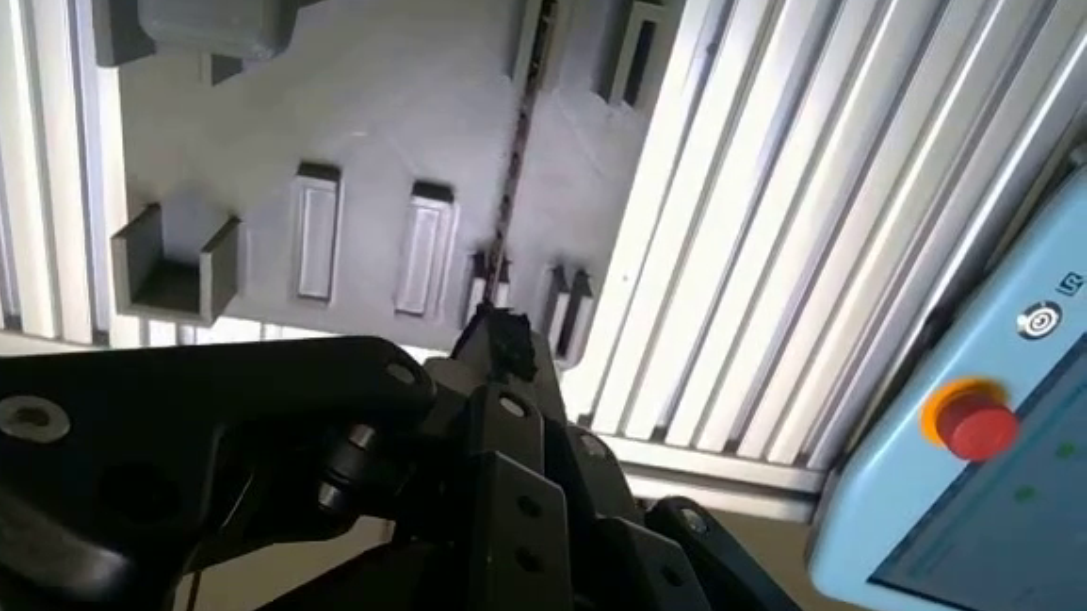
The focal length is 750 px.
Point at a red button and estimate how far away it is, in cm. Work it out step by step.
Position in the image: (976, 427)
Opposite edges: (950, 400), (1002, 452)
Apparent size = sqrt((1002 - 950)**2 + (452 - 400)**2) = 74 px
Physical size ~ 3.0 cm
Depth = focal length * physical size / apparent size = 750 * 3.0 / 74 = 30.4 cm
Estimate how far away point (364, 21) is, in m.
0.273
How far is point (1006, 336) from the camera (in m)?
0.314
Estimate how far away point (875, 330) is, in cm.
34.9
